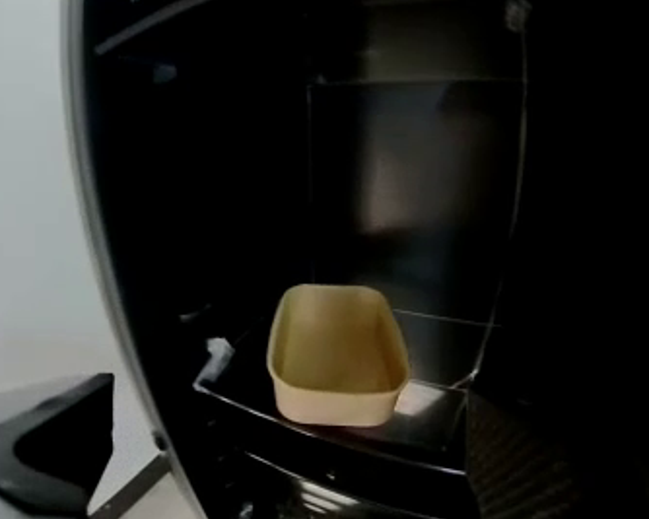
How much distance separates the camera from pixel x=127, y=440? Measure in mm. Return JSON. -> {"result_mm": 545}
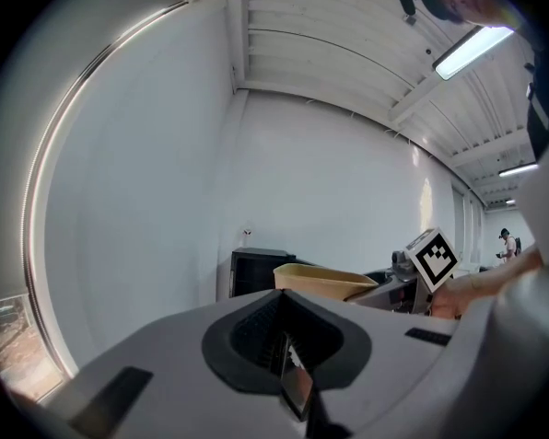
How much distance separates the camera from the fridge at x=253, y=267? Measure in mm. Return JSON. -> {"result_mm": 857}
